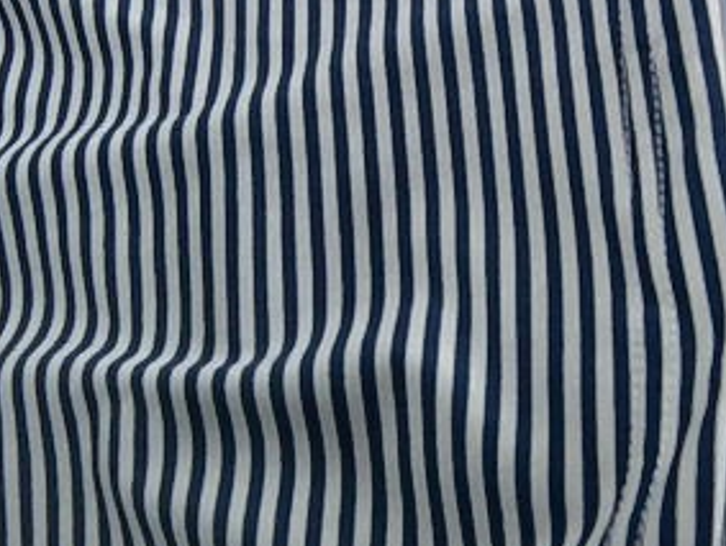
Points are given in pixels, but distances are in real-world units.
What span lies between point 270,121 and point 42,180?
0.188 ft

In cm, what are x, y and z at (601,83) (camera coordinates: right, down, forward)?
(5.1, -4.0, 25.0)

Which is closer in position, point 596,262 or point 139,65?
point 596,262

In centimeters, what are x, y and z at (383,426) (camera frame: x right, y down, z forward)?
(0.4, 3.1, 23.8)

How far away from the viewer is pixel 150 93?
0.932 feet

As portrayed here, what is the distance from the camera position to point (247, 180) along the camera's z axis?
26.6 cm

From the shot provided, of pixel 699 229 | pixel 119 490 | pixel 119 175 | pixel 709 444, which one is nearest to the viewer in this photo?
pixel 709 444

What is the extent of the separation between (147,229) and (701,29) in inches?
5.04

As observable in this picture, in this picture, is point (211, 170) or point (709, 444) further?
point (211, 170)

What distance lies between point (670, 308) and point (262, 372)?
8.3cm

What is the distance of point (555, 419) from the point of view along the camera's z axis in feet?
0.743

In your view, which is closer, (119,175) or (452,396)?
(452,396)

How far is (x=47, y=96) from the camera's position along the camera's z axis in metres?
0.303

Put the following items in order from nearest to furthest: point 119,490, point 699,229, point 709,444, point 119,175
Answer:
point 709,444 < point 699,229 < point 119,490 < point 119,175

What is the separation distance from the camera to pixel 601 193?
0.241 meters

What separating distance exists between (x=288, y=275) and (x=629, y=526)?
3.59 inches

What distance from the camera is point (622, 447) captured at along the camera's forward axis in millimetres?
220

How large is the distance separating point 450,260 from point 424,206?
0.015 m

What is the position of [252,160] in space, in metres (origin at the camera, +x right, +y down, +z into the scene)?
(-0.025, -0.025, 0.267)

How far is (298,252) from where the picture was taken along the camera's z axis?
10.18 inches

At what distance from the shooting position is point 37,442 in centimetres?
26.1

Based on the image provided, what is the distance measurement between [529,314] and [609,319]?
16mm

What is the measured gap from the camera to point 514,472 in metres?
0.226
